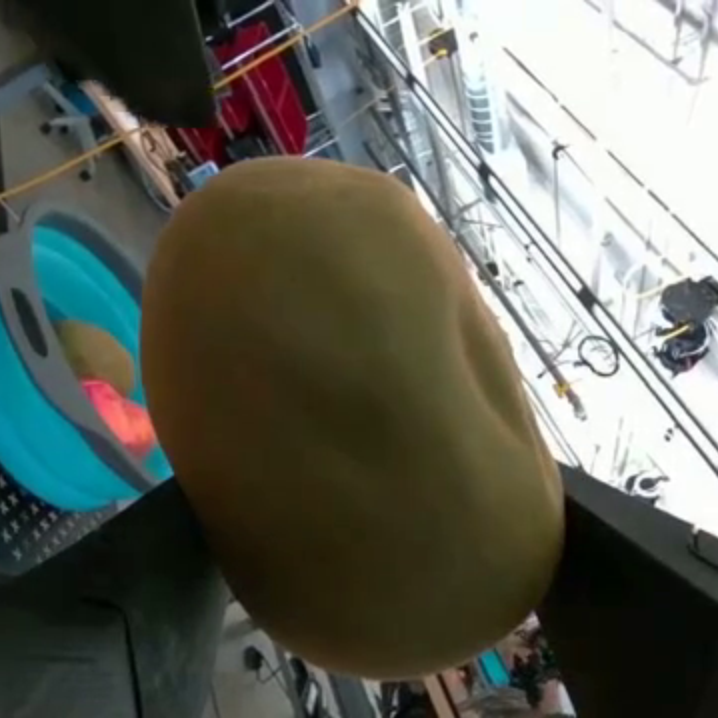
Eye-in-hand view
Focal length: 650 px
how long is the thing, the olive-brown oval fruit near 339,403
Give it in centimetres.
6.7 cm

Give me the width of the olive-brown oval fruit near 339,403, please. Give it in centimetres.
4.5 cm

